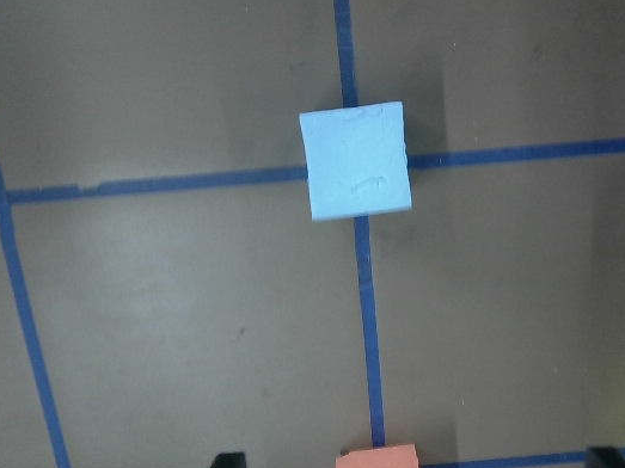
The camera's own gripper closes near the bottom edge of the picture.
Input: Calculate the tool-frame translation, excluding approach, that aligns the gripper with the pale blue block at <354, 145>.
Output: It's 2.3 centimetres to the left and 11.0 centimetres up.
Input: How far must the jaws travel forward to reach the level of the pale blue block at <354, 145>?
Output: The pale blue block at <354, 145>: 16.7 centimetres.
